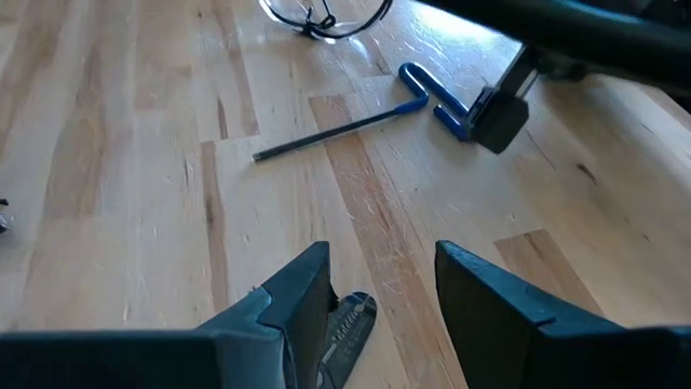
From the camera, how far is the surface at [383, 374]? Around 6.9 inches.
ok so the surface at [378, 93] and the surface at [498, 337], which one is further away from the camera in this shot The surface at [378, 93].
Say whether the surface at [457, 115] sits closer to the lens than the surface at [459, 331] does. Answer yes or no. No.
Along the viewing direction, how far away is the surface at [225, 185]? Around 9.1 inches.
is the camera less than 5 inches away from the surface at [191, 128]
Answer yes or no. No.
